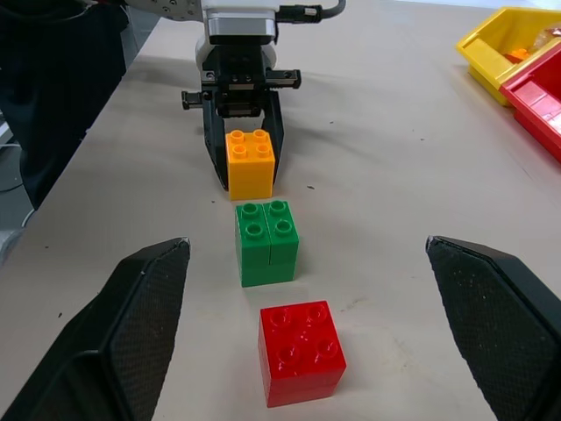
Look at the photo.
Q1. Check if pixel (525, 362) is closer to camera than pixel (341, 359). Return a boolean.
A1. true

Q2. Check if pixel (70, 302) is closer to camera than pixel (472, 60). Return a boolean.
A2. true

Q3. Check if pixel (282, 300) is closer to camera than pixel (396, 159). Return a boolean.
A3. true

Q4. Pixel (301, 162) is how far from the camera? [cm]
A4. 28.1 centimetres

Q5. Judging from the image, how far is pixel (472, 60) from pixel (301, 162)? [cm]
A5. 28.0 centimetres

